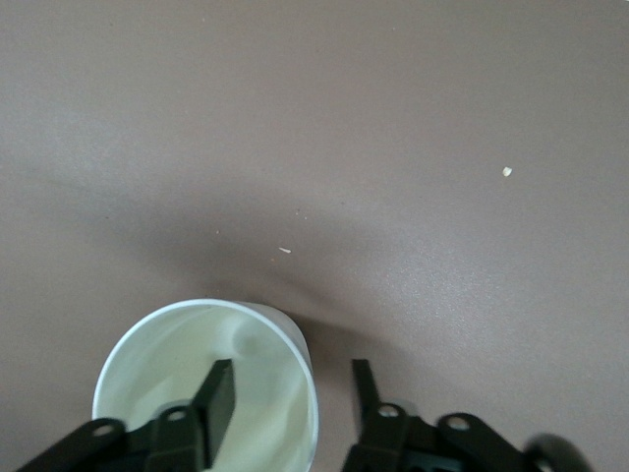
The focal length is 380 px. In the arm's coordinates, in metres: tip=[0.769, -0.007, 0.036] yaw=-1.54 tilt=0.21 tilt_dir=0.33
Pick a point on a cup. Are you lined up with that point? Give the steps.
Cup: at (155, 368)
Spot straight below the gripper: (300, 357)
Offset right in the image ~ -0.056 m
Offset up in the image ~ 0.006 m (as if seen from straight overhead; perspective puts the point's pixel below the landing spot)
Image right, in the arm's axes = (cos(yaw), sin(yaw)) = (cos(-1.54), sin(-1.54)) = (0.031, -1.000)
Image up, in the arm's axes = (-sin(yaw), cos(yaw)) = (1.000, 0.031)
Move = offset right * image right + offset up * image up = -0.056 * (0.031, -1.000) + 0.006 * (1.000, 0.031) = (0.004, 0.056) m
New position = tip + move = (0.769, -0.007) + (0.004, 0.056) = (0.773, 0.049) m
Distance to move = sqrt(0.004**2 + 0.056**2) = 0.056 m
Lined up (within 0.02 m)? 0.056 >= 0.02, so no
